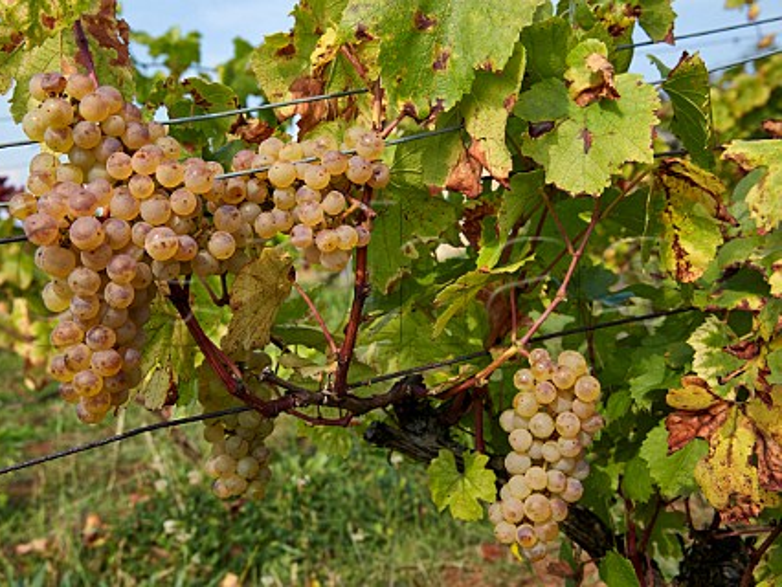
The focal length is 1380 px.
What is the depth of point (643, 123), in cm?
65.6
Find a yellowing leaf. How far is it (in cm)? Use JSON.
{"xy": [590, 132], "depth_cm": 66.5}
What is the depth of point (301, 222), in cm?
65.2
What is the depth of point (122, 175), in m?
0.631
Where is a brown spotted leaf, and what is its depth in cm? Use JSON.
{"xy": [494, 114], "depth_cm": 65.9}
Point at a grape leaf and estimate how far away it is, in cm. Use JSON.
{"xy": [404, 219], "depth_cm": 74.3}
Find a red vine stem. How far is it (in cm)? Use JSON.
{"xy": [355, 312], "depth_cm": 67.3}
